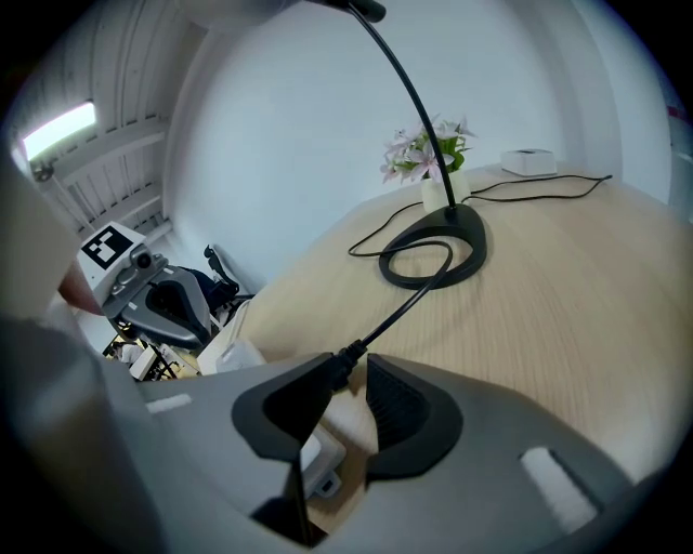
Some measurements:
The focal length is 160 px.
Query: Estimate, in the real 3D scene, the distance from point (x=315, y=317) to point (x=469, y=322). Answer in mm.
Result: 179 millimetres.
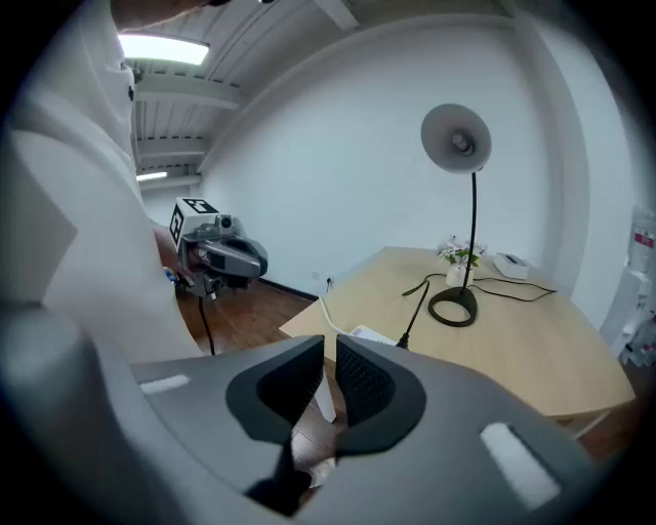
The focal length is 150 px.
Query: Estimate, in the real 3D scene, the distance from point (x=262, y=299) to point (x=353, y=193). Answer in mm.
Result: 1771 millimetres.
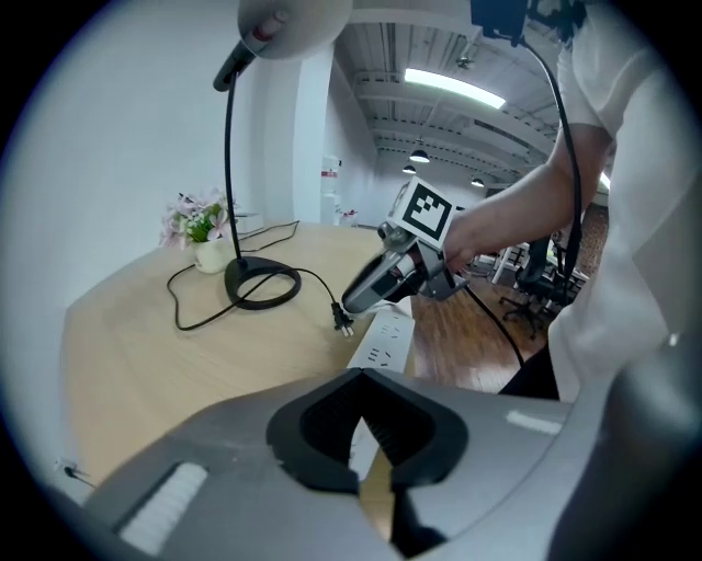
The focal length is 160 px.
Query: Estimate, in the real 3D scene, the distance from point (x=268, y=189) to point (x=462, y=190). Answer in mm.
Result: 4659 millimetres.
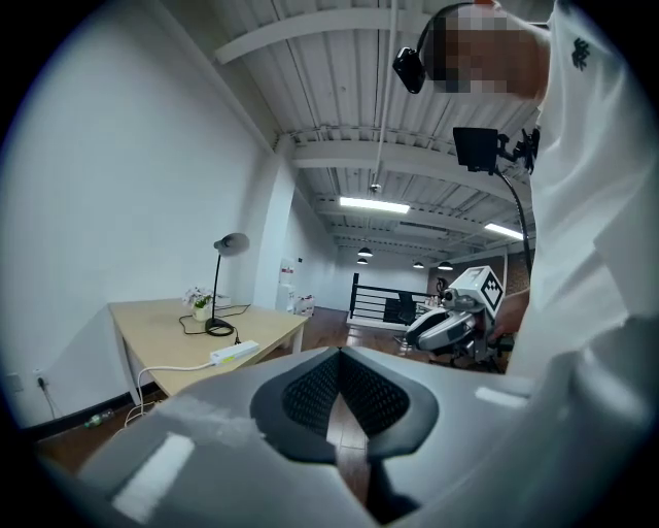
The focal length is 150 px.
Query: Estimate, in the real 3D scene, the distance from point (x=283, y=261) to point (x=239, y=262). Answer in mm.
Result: 771 millimetres.
